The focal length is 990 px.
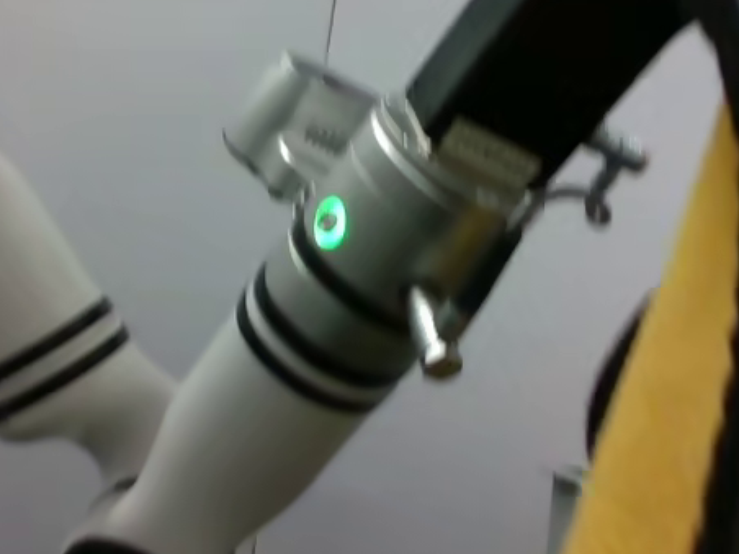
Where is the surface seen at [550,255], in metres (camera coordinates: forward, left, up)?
(0.748, -0.136, 0.016)

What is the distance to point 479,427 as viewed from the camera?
72.5 cm

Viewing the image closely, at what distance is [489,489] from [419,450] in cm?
6.3

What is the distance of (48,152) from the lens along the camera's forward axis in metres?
0.634

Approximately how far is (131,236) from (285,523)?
220 millimetres

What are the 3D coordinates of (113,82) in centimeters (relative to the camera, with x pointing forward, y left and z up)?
(64.9, 16.8, 12.8)

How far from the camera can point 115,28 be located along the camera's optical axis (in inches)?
25.60

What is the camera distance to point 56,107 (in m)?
0.637

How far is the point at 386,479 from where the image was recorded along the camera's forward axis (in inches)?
27.58

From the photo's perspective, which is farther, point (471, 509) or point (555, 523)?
point (471, 509)

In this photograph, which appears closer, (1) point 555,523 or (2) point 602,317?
(1) point 555,523

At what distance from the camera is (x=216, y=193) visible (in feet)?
2.191

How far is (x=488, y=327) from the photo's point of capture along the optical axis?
2.393ft

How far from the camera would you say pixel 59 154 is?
0.636 m

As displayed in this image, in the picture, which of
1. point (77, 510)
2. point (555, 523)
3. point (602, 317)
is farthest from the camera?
point (602, 317)

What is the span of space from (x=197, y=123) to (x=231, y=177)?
0.043 m

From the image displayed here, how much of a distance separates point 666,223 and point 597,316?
9.5cm

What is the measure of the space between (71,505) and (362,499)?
7.67 inches

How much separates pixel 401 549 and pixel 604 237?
0.279m

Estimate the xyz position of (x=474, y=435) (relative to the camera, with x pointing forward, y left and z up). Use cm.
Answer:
(72.3, -7.7, -11.6)

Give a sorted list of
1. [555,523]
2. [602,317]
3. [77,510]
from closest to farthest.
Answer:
[555,523]
[77,510]
[602,317]

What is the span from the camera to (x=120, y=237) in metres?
0.647
